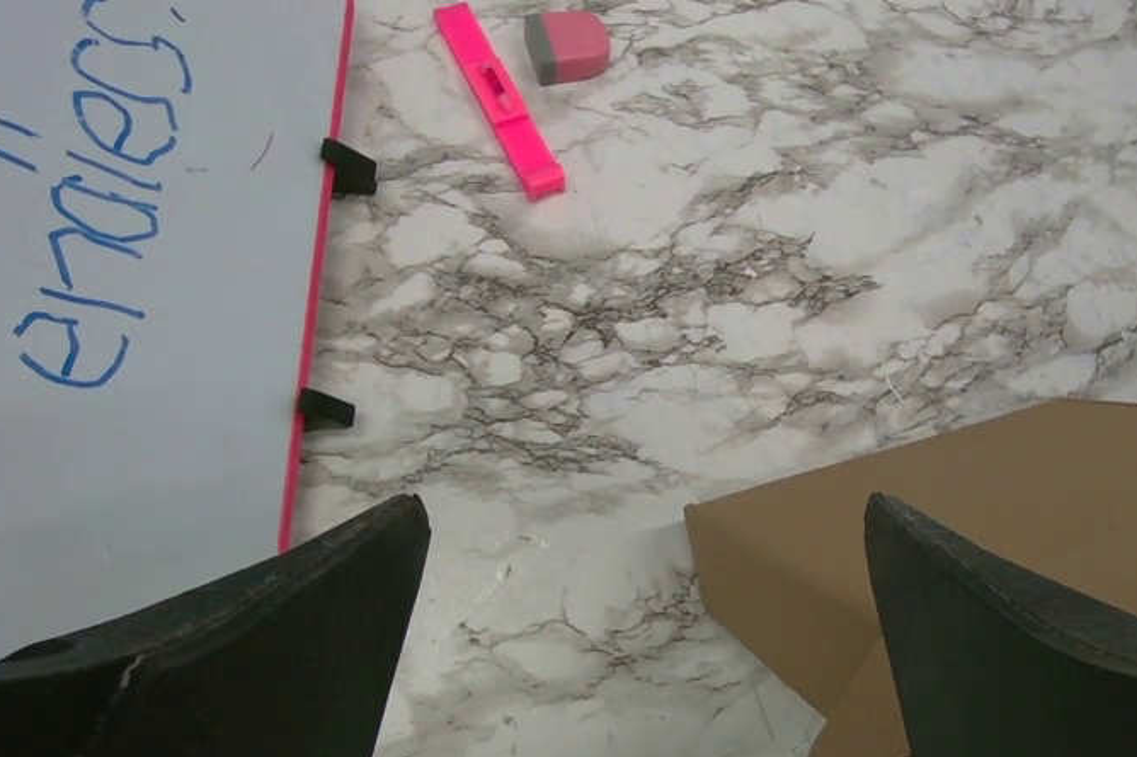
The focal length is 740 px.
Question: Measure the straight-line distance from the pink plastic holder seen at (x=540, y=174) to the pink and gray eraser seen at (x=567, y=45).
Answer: 0.100 meters

